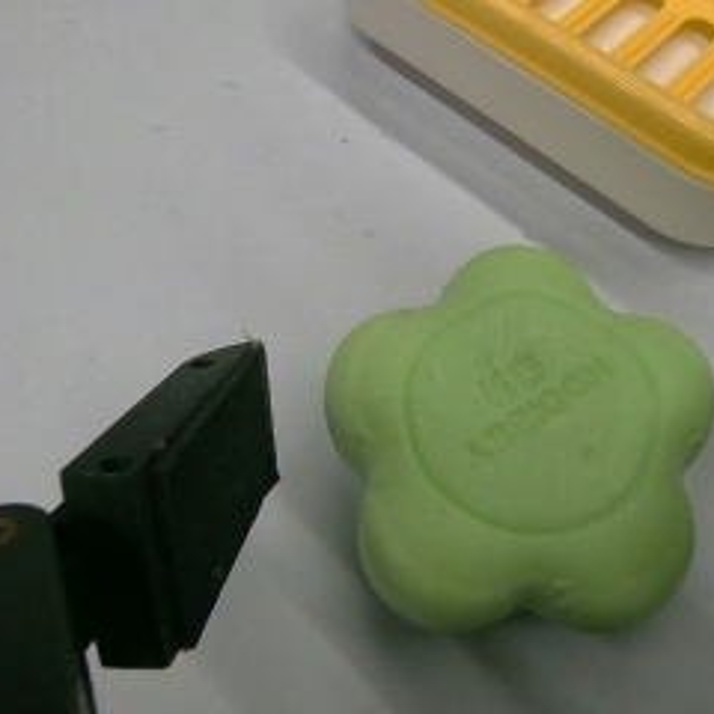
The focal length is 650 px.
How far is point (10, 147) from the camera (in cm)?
16.0
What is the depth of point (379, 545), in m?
0.09
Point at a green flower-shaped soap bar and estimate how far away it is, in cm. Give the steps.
Location: (522, 403)
Edge pixels: (338, 441), (703, 434)
Size in the image = √((703 − 338)² + (441 − 434)²) = 365 px
True size ≈ 5.7 cm
Depth = focal length × true size ÷ size in the image = 650 × 5.7 ÷ 365 = 10.2 cm
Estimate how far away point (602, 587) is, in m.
0.09
